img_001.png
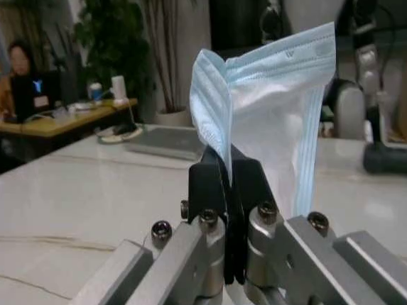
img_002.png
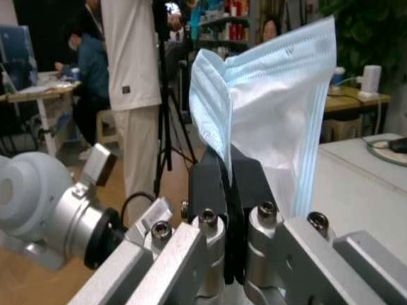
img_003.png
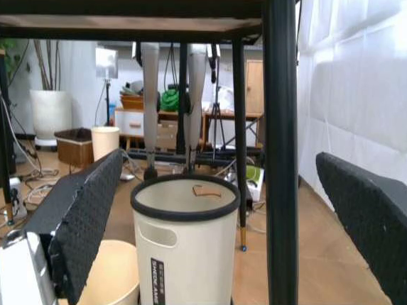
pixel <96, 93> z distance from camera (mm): 2708
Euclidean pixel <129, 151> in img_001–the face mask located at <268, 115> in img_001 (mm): 664
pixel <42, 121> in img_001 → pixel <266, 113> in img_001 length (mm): 1828
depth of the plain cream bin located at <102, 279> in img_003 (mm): 647
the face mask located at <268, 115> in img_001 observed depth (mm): 146
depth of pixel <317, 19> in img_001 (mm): 753
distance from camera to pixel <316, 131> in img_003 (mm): 1669
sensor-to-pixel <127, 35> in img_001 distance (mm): 2596
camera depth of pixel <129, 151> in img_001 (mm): 747
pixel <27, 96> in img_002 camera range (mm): 2179
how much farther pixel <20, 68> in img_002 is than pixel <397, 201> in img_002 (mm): 1828
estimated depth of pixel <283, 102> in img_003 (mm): 338
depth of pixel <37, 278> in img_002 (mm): 1475
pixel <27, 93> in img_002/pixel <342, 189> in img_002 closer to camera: pixel <342, 189> in img_002
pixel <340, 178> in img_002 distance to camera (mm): 733
